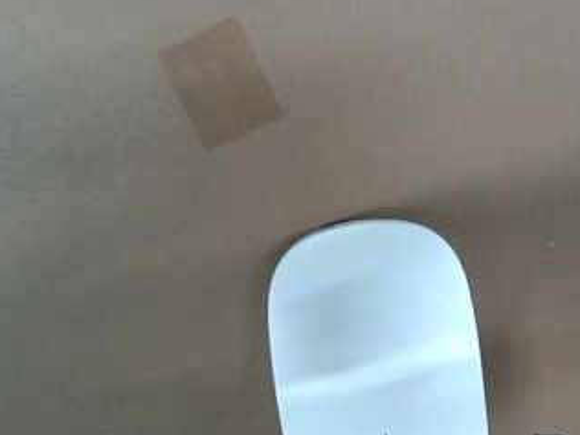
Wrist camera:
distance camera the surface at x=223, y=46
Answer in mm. The camera is 196 mm from the surface at x=223, y=46.
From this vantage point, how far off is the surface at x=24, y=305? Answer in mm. Estimated at 223 mm.
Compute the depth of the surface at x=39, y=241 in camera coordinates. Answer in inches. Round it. Looks like 9 in.
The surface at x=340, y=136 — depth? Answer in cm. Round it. It's roughly 20 cm from the lens.
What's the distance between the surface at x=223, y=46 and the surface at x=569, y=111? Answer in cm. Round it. Somewhere around 10 cm.
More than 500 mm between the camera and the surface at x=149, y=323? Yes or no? No.
